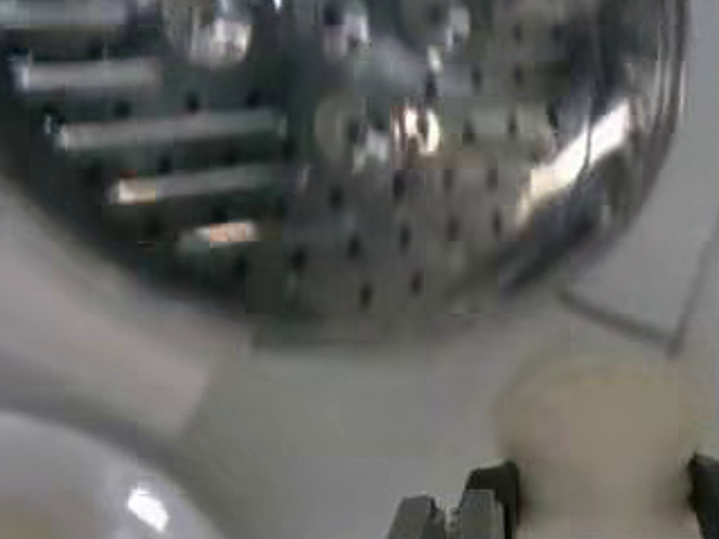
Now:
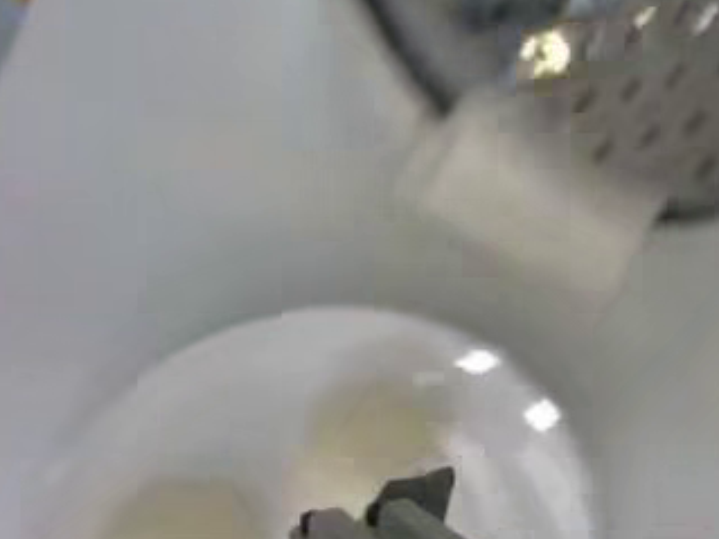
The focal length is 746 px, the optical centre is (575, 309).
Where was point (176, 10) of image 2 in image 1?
out of view
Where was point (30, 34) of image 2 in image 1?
out of view
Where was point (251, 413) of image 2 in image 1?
out of view
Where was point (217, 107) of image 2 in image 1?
out of view
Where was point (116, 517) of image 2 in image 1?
out of view
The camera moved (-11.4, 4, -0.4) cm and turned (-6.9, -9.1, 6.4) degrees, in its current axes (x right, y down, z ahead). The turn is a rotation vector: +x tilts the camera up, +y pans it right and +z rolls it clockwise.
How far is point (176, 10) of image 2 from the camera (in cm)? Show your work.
Match in image 1: out of view, so can't triangulate
Estimated depth ~ 39.4 cm
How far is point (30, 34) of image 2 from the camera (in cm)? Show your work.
Match in image 1: out of view, so can't triangulate
Estimated depth ~ 37.2 cm
